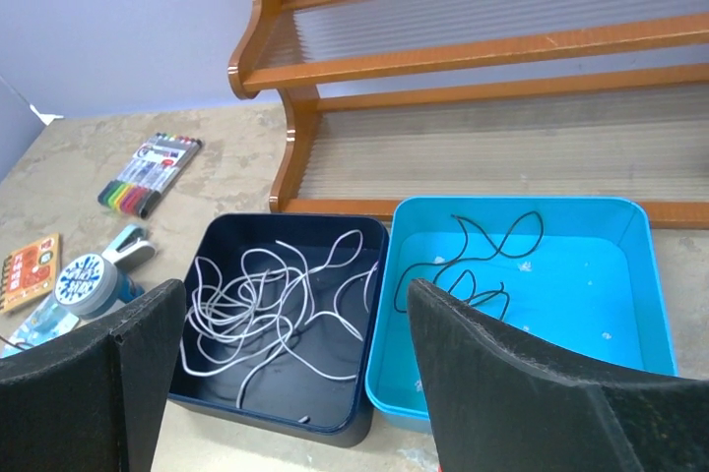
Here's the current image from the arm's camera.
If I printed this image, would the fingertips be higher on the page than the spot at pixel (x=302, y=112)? No
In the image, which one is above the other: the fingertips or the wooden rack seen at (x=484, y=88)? The wooden rack seen at (x=484, y=88)
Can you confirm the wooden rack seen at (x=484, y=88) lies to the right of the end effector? Yes
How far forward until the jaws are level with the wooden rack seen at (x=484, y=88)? Around 347 mm
